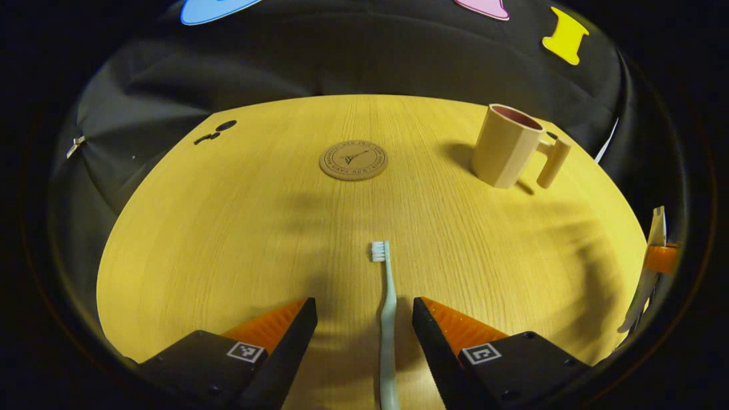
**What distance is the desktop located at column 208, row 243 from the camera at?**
Roughly 7.6 inches

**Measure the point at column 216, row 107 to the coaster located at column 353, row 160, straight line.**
Roughly 18.9 inches

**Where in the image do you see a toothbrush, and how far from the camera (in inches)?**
column 387, row 336, 5.3 inches

